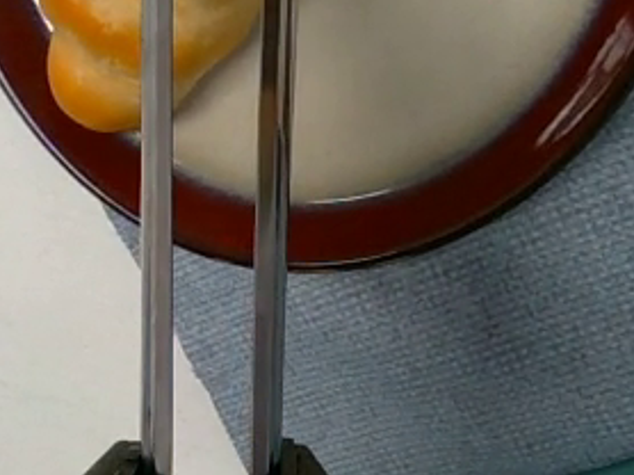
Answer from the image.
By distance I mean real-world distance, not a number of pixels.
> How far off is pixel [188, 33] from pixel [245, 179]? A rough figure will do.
57 millimetres
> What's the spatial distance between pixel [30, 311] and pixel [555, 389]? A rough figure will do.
187 millimetres
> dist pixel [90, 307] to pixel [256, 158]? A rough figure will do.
93 millimetres
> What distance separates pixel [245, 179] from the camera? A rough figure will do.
267 millimetres
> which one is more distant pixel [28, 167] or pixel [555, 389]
pixel [28, 167]
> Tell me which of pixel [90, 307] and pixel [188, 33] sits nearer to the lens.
pixel [188, 33]
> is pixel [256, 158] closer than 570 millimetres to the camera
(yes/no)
yes
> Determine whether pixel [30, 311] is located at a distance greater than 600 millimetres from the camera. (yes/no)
no
